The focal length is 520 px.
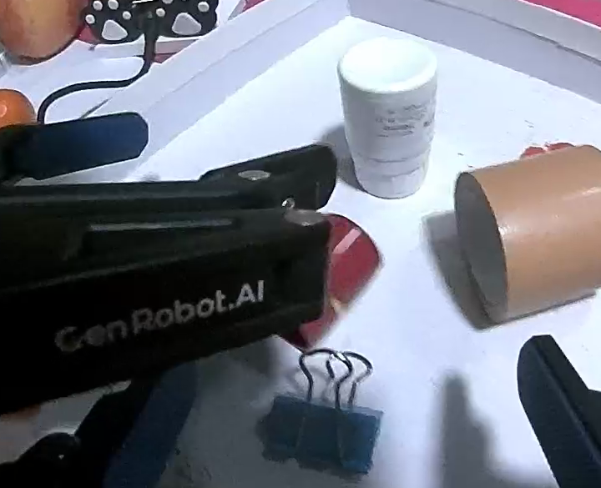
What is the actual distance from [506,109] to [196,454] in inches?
8.14

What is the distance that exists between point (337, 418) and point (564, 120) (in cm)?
17.8

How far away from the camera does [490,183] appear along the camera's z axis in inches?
5.70

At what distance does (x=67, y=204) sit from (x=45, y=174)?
0.092 m

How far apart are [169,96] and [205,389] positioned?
14.8cm

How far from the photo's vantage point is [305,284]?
90mm

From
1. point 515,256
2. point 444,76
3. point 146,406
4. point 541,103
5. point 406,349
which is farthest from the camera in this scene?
point 444,76

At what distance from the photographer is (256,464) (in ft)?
0.504

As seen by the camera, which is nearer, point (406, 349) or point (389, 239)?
point (406, 349)

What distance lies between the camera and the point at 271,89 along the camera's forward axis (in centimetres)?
27.2

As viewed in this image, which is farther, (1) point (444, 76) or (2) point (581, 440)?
(1) point (444, 76)

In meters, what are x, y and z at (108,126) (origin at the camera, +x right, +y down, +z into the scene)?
(-0.073, -0.042, 0.179)

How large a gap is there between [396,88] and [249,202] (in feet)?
0.277

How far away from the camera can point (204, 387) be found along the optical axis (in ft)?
0.567

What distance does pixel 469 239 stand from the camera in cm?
17.0

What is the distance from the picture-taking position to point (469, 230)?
167 millimetres

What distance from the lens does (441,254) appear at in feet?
0.620

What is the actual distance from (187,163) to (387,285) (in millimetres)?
119

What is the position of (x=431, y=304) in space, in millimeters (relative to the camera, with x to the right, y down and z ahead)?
(46, 22, 177)

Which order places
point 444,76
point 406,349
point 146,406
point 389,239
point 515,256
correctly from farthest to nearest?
point 444,76 > point 389,239 > point 406,349 > point 515,256 > point 146,406

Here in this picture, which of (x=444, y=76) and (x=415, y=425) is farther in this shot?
(x=444, y=76)

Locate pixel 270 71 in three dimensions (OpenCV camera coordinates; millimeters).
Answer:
(-19, -99, 284)

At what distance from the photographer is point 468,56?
0.869ft
